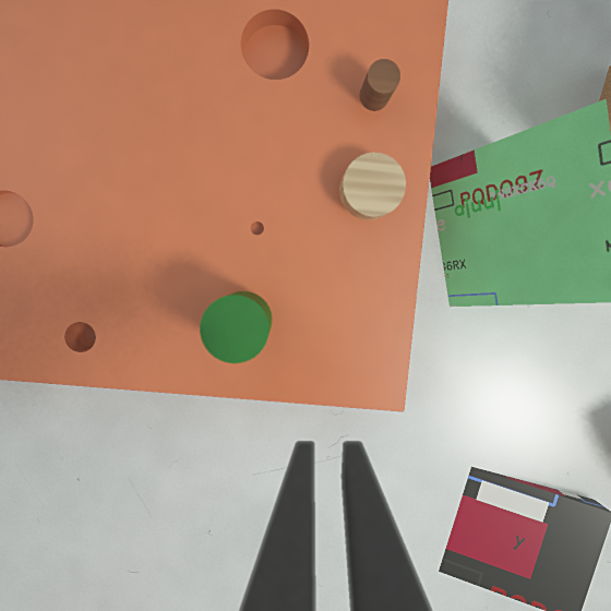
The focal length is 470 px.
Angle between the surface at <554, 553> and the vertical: 78°
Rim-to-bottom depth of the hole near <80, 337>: 1.2 cm
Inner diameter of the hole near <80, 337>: 1.3 cm
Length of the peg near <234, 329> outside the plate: 3.6 cm
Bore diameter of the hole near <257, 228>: 0.6 cm
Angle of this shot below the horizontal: 85°
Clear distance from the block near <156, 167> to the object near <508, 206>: 0.6 cm
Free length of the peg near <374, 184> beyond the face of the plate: 1.3 cm
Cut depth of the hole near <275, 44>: 1.2 cm
